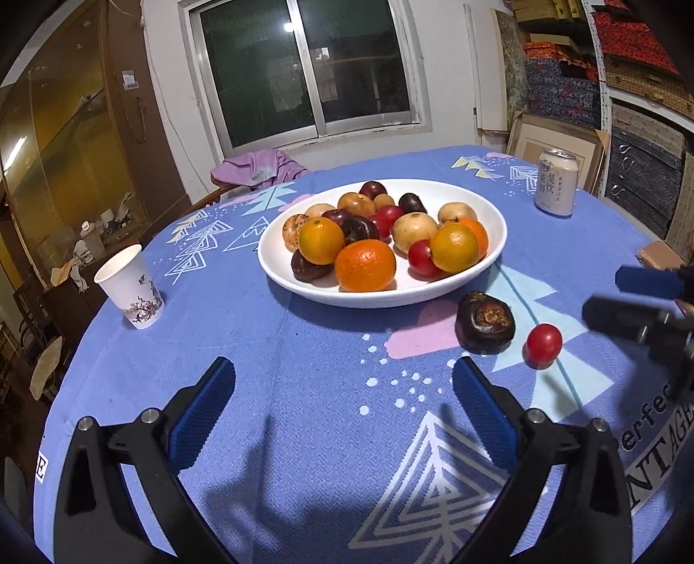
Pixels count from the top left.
Operator: In this photo, does the spot at pixel x=367, y=301 lie less than 400 mm from the point the shot was taken from?
Robot: yes
Operator: Where along the depth axis is the spot at pixel x=479, y=140, counting from the camera? Reply in plain English.
Robot: Somewhere near 1242 mm.
Operator: between the spot at pixel x=187, y=270 and the spot at pixel x=489, y=463 which is further from camera
Reply in plain English.
Robot: Farther: the spot at pixel x=187, y=270
Operator: How far off is the spot at pixel x=397, y=142 from whoever took this picture? Reply in plain English.
Robot: Approximately 1254 mm.
Operator: What depth does the camera see the spot at pixel x=371, y=240 at? Reply in plain English.
Robot: Maybe 202 mm.
Operator: I want to know how far the spot at pixel x=399, y=442 is from the camera. Reply in plain English.
Robot: Looks like 130 mm.
